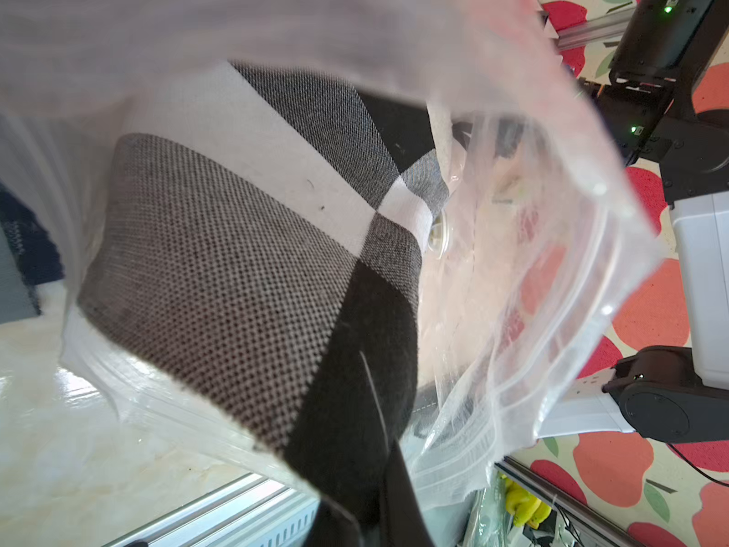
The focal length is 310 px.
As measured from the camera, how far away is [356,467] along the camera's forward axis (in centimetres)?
6.4

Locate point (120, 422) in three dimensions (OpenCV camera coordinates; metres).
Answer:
(-0.202, 0.115, 0.257)

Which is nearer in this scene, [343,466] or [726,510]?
[343,466]

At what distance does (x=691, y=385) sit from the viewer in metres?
0.291

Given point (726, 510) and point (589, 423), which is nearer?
point (589, 423)

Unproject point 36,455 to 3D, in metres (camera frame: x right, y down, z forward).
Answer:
(-0.238, 0.123, 0.225)

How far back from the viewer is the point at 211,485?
326 millimetres

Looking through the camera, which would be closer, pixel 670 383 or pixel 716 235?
pixel 716 235

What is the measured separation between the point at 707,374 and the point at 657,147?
205mm

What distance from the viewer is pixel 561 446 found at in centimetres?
77.9

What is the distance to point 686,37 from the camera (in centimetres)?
21.1

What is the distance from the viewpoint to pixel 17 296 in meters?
0.187

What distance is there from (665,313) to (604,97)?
582 millimetres

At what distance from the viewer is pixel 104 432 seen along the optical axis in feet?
0.823

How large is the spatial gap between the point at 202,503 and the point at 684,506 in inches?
35.36

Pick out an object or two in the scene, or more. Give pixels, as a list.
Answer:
- scarf (243, 265)

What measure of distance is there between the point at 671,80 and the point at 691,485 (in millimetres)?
777

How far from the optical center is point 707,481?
1.935 ft
